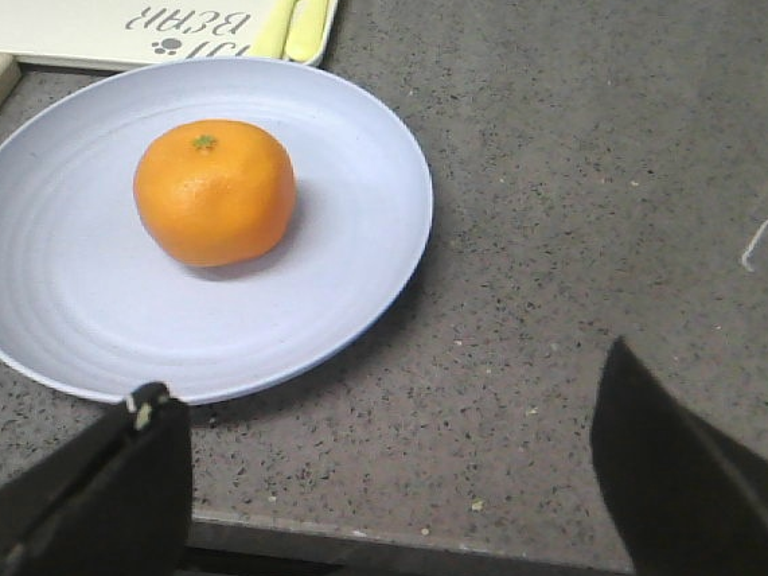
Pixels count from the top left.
the orange left/right of gripper: left
axial distance tip to the plate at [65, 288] (meters): 0.198
distance from camera to the orange (meters): 0.303
sideways offset of the plate from fingertips (meters; count right as positive): -0.155
